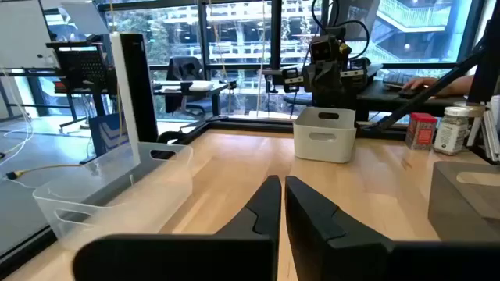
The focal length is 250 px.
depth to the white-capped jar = 0.564 meters
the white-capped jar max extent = 0.106 meters
